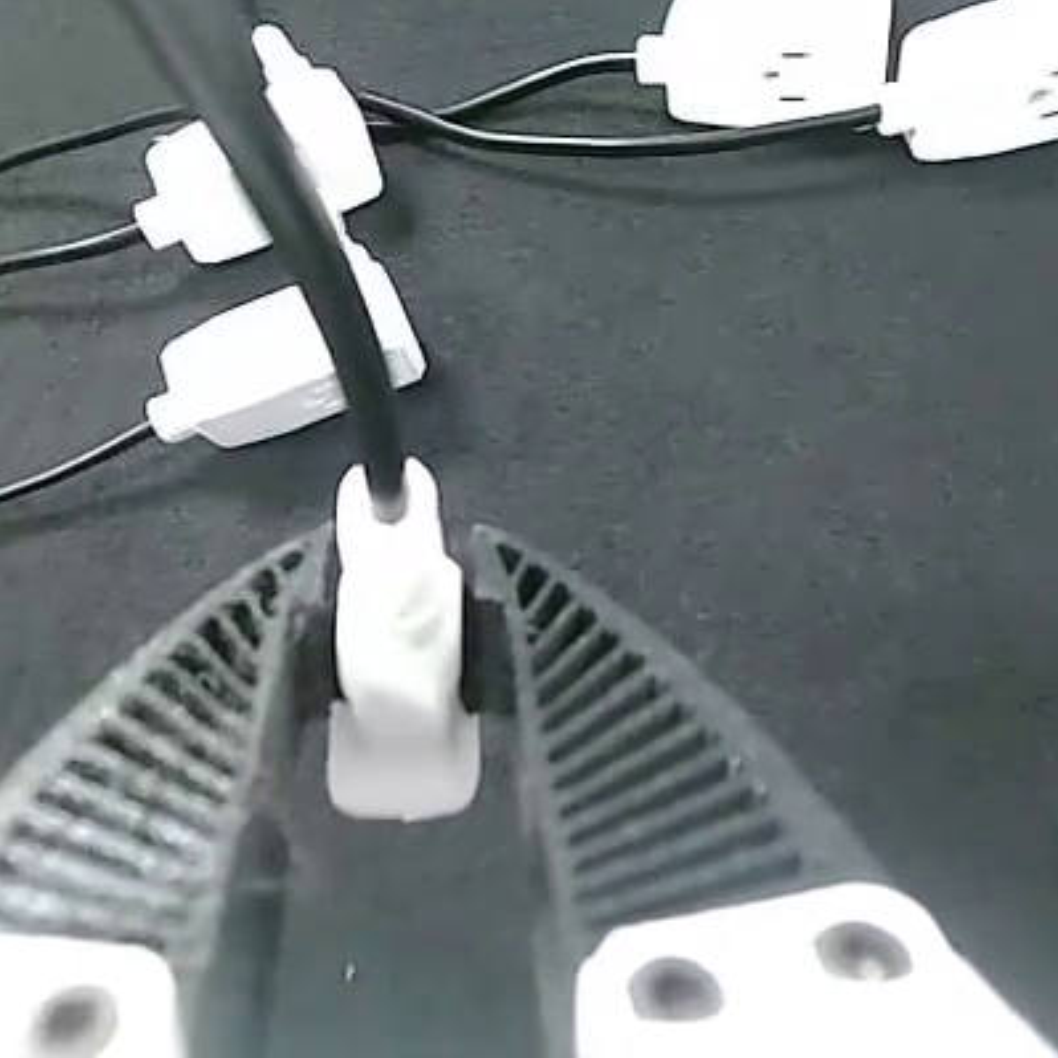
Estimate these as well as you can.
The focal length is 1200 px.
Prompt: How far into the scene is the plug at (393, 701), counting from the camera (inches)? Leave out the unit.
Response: 5

